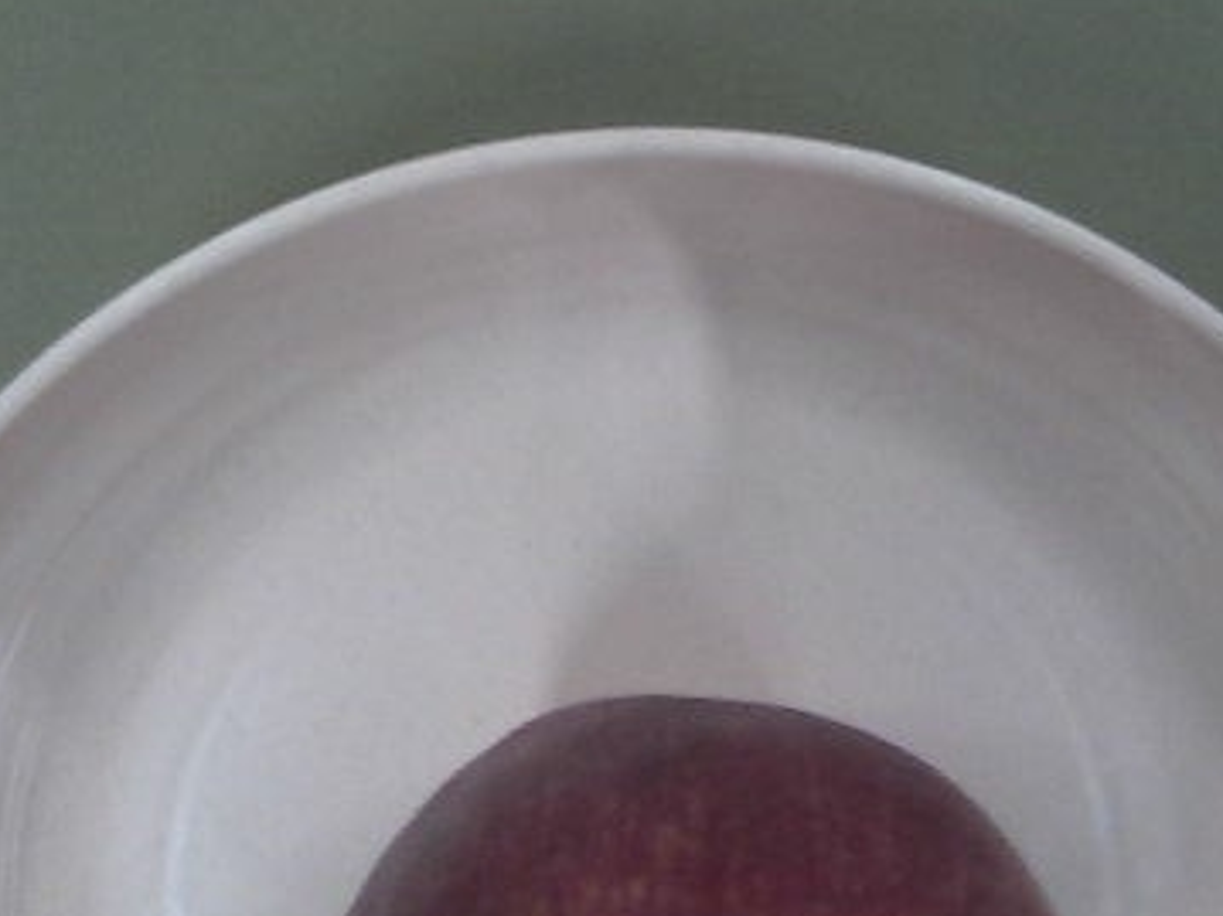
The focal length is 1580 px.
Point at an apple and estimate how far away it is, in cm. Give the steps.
Position in the image: (648, 870)
Endpoints: (373, 871), (1027, 871)
Size in the image = 1027 − 373 = 654 px
Physical size ≈ 6.8 cm
Distance = focal length × physical size ÷ size in the image = 1580 × 6.8 ÷ 654 = 16.4 cm
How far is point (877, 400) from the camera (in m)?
0.189
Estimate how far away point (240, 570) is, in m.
0.192
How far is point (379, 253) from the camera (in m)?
0.174
